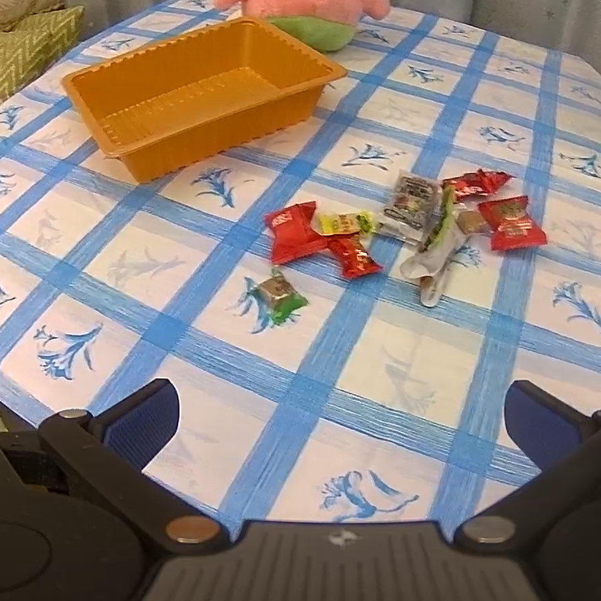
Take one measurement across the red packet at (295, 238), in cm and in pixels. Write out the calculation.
Physical size ≈ 4.6 cm
Endpoints: (286, 207), (301, 257)
Apparent size = √((301 − 286)² + (257 − 207)²) = 52 px
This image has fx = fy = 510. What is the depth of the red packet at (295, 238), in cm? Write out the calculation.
Depth = focal length × physical size ÷ apparent size = 510 × 4.6 ÷ 52 = 45.1 cm
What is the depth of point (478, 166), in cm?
53.7
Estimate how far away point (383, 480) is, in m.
0.297
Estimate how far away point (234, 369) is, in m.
0.348
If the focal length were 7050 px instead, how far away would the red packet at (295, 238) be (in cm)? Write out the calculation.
Depth = focal length × physical size ÷ apparent size = 7050 × 4.6 ÷ 52 = 623.7 cm
